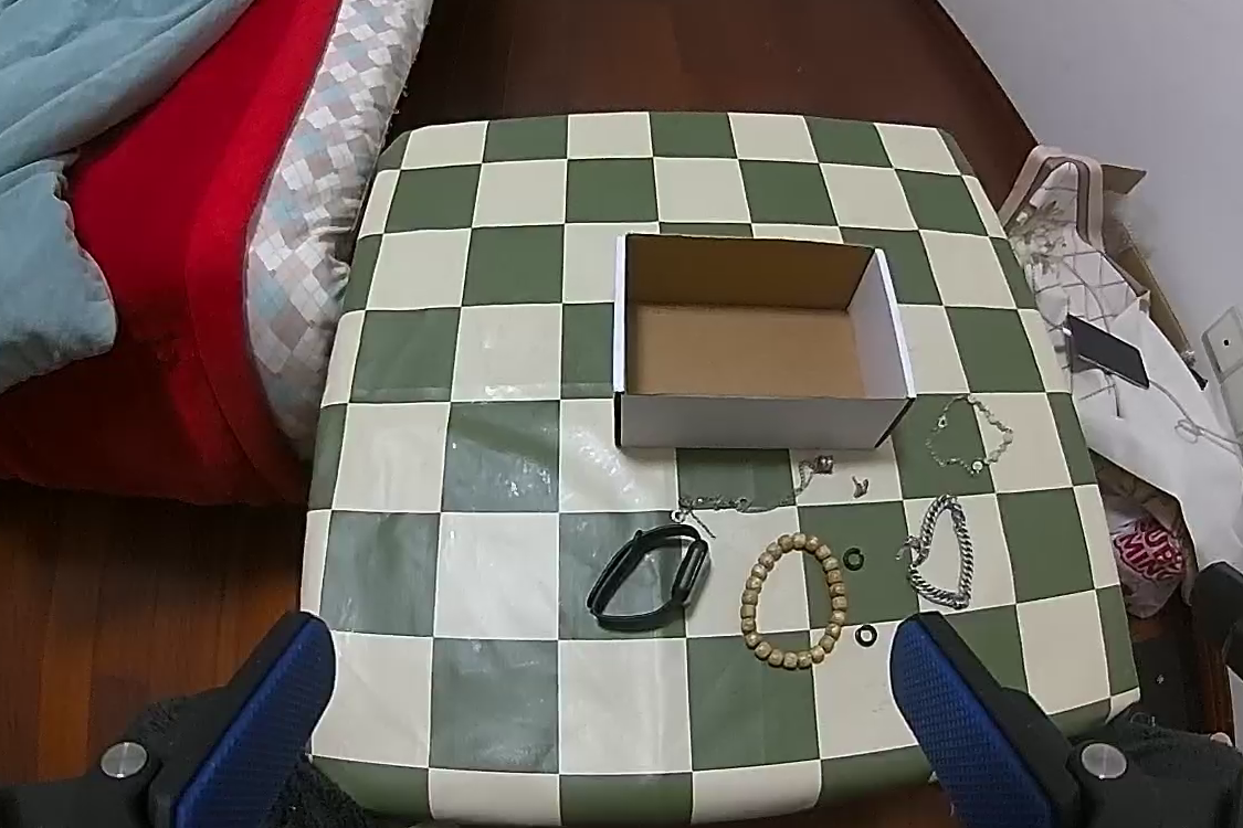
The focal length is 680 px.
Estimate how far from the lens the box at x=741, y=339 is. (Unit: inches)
17.8 in

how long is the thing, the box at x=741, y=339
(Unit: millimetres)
189 mm

